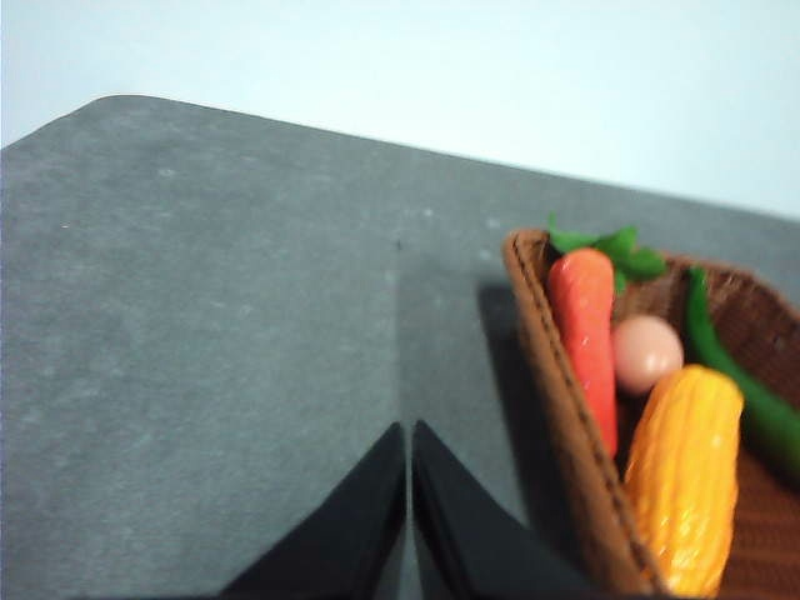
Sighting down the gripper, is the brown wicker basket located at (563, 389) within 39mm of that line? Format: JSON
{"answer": false}
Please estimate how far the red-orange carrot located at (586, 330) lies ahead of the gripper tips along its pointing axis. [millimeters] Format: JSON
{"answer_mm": 194}
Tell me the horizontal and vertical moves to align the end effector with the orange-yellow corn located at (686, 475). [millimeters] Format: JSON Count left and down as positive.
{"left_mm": -115, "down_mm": 81}
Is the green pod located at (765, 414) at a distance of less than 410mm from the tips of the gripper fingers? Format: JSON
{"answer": true}
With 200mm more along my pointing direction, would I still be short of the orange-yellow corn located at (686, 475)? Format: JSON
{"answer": false}
